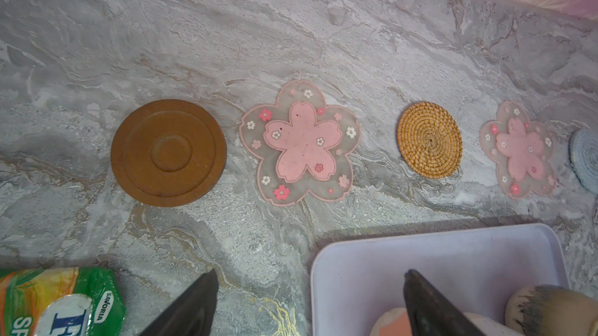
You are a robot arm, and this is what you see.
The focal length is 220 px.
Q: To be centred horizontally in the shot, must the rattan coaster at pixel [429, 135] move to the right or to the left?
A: left
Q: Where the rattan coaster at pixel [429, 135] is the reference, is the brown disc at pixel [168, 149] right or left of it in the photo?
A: left
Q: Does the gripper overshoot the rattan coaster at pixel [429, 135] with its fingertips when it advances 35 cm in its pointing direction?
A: yes
